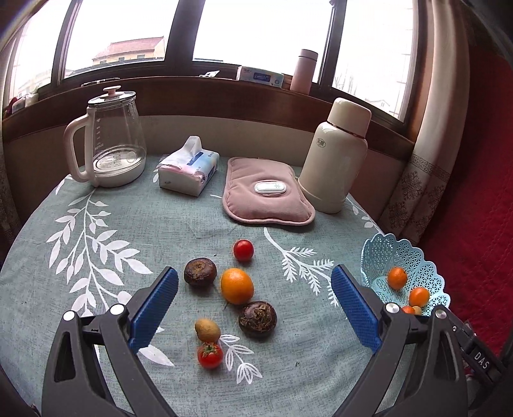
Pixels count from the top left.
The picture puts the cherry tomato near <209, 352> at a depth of 14.5 centimeters.
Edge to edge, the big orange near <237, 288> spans 3.7 centimeters.
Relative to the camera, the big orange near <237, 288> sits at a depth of 20.8 centimeters.
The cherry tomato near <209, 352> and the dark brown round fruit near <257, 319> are 6.4 centimeters apart.
